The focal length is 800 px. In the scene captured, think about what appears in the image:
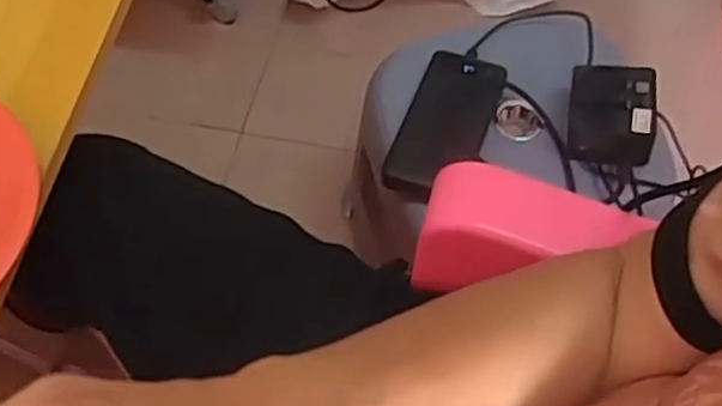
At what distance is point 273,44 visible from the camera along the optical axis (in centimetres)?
116.0

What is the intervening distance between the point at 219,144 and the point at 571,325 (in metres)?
0.788

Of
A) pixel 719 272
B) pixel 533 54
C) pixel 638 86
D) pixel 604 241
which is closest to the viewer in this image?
pixel 719 272

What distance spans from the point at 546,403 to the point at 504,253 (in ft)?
0.340

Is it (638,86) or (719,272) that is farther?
(638,86)

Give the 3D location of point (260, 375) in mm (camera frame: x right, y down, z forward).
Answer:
(-39, 67, 310)

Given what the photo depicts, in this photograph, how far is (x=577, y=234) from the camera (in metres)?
0.463

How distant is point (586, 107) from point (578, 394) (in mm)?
349

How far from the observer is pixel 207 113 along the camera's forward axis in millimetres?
1103

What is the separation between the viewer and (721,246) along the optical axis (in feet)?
1.067

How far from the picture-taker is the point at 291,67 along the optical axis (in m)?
1.137

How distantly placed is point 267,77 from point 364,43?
14.8 centimetres

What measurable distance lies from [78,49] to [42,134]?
0.066m

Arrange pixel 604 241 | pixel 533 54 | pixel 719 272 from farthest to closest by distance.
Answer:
1. pixel 533 54
2. pixel 604 241
3. pixel 719 272

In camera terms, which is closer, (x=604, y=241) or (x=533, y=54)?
(x=604, y=241)

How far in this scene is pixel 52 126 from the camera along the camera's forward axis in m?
0.557

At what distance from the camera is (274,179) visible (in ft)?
3.516

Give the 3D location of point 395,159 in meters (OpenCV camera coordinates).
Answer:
(0.030, -0.037, 0.689)

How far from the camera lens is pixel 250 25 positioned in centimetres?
117.4

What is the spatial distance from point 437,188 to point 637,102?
287 mm

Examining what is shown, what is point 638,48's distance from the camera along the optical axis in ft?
3.896

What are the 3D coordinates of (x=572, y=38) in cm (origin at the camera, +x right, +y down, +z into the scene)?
(19.9, -15.4, 75.2)
